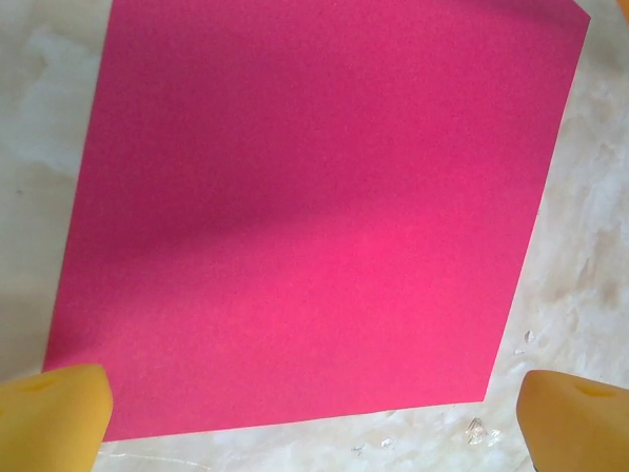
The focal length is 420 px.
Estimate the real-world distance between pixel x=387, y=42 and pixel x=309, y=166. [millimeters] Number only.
49
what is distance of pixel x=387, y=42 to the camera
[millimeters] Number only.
135
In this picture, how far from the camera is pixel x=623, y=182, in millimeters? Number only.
242
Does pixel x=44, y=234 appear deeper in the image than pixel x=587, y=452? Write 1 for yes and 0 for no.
1
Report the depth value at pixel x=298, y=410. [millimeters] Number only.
148
